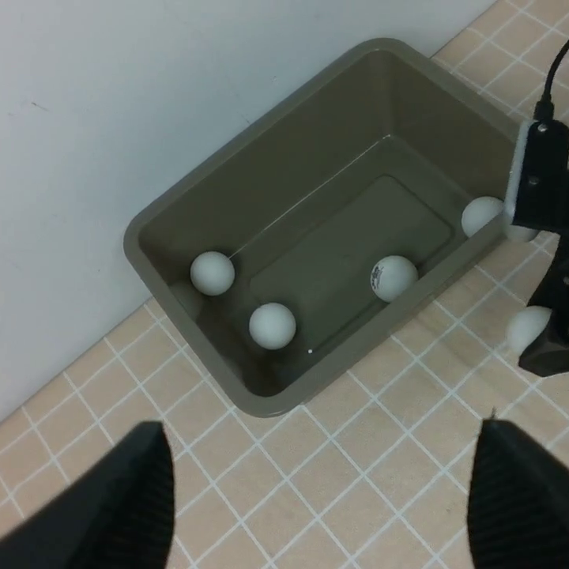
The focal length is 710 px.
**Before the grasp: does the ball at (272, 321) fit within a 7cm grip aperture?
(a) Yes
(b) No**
a

